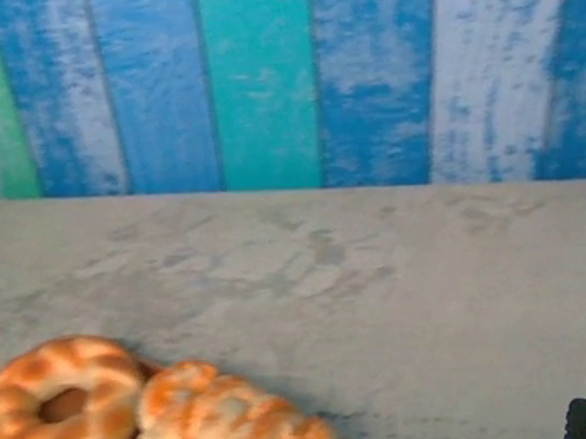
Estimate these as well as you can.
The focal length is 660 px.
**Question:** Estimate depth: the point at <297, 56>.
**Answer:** 55.7 cm

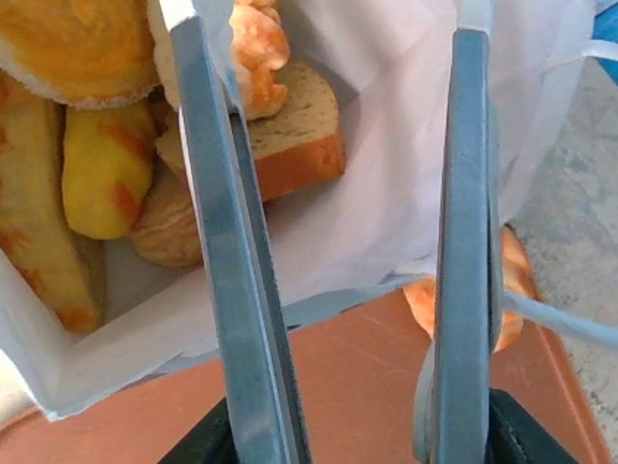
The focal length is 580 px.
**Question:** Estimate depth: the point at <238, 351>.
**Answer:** 8.0 cm

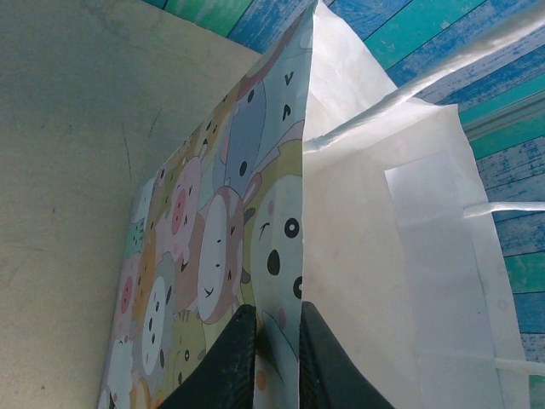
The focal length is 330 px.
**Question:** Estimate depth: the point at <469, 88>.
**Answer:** 67.4 cm

